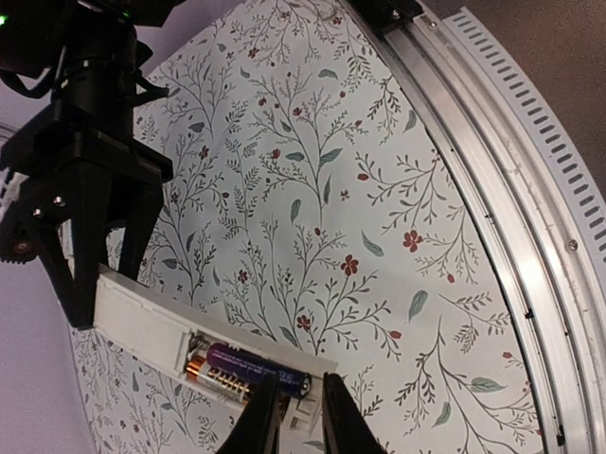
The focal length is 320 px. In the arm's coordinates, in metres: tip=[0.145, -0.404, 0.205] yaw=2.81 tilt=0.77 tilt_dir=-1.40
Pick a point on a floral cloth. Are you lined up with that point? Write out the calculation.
Floral cloth: at (314, 215)
Where the gripper would land if lowered vertically: (321, 377)
Gap right in the image ~ -0.080 m
Gap up in the image ~ 0.111 m
Image right, in the arm's axes = (cos(yaw), sin(yaw)) = (cos(2.81), sin(2.81)) = (-0.946, 0.326)
Image up, in the arm's axes = (-sin(yaw), cos(yaw)) = (-0.326, -0.946)
Move = gap right * image right + gap up * image up = -0.080 * (-0.946, 0.326) + 0.111 * (-0.326, -0.946) = (0.039, -0.131) m
Goal = tip + move = (0.145, -0.404) + (0.039, -0.131) = (0.184, -0.535) m
Length of the move = sqrt(0.039**2 + (-0.131)**2) = 0.137 m
Lined up (within 0.02 m)? 0.137 >= 0.02, so no
